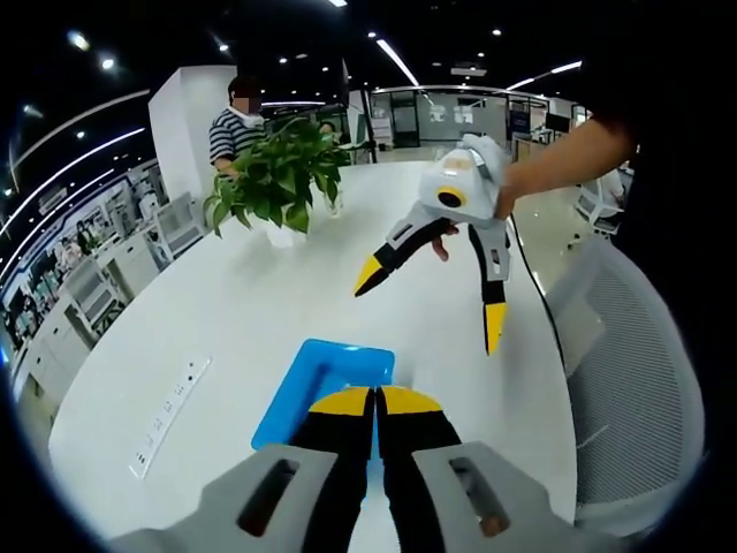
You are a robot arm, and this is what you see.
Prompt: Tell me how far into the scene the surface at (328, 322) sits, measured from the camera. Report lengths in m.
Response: 0.408 m

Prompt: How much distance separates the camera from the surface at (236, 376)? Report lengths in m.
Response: 0.323 m

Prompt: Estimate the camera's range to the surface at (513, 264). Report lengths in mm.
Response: 474 mm

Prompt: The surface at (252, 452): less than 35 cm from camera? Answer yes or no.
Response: yes

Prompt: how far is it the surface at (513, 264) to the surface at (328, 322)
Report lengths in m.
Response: 0.402 m

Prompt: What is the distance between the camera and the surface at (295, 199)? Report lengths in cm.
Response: 53.5 cm

